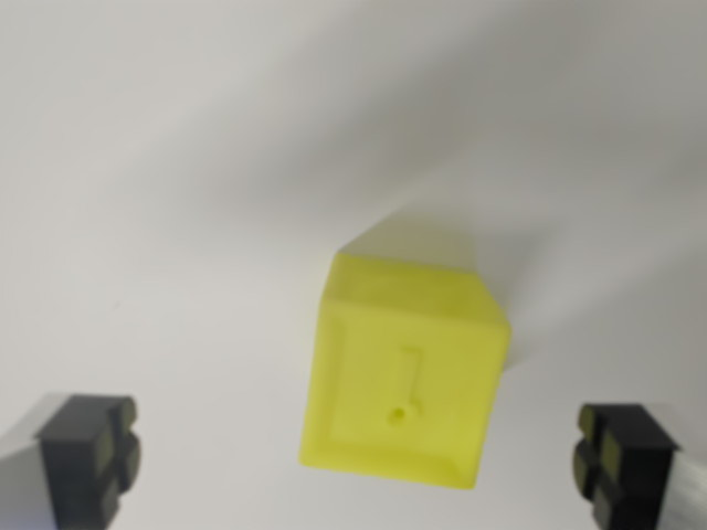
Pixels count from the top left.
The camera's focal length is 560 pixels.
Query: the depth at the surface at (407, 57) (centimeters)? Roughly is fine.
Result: 19 centimeters
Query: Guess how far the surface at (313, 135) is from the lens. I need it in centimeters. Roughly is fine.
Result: 20 centimeters
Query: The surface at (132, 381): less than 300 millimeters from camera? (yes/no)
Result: yes
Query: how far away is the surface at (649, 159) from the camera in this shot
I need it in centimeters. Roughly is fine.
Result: 20 centimeters
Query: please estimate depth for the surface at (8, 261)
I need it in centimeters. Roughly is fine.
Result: 21 centimeters
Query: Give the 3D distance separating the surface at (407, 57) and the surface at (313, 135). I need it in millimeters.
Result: 41 millimeters
